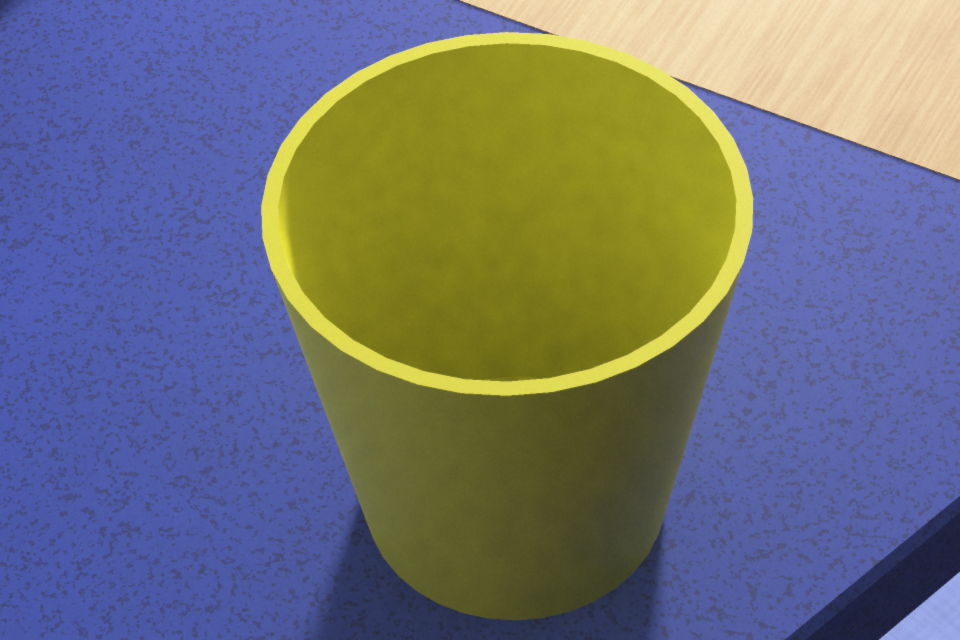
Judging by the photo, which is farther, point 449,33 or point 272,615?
point 449,33

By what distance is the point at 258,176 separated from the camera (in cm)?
58.5

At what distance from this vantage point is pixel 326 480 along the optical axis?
0.529 metres

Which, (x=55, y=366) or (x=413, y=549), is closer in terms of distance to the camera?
(x=413, y=549)

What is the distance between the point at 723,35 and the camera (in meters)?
0.610

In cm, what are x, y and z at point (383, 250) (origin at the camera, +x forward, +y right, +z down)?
(50.4, -1.9, -1.4)

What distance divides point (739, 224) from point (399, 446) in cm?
7.2

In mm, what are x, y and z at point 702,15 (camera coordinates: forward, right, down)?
(615, 53, -73)

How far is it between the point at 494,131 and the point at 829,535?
0.349ft

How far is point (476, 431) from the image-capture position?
44.1cm

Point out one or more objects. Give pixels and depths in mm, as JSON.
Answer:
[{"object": "cup", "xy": [507, 276], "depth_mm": 522}]

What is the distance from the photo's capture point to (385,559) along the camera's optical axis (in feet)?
1.690

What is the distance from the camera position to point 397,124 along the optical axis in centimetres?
48.9

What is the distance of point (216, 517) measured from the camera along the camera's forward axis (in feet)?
1.718

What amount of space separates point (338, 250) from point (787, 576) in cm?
11.1

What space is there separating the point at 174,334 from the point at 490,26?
0.117 metres

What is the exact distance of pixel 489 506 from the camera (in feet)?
1.525

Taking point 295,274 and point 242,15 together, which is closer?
point 295,274
